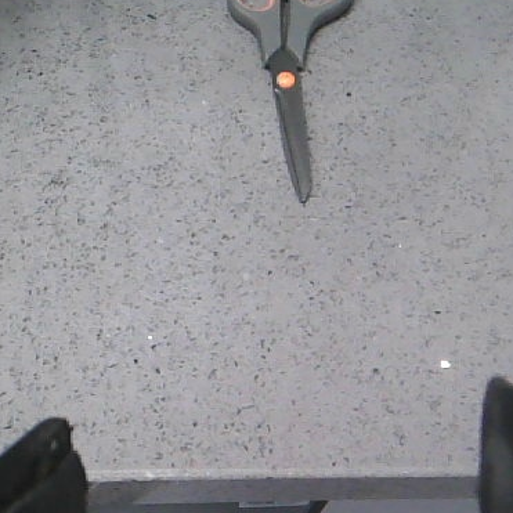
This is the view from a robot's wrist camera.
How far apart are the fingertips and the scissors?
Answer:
Roughly 34.4 cm.
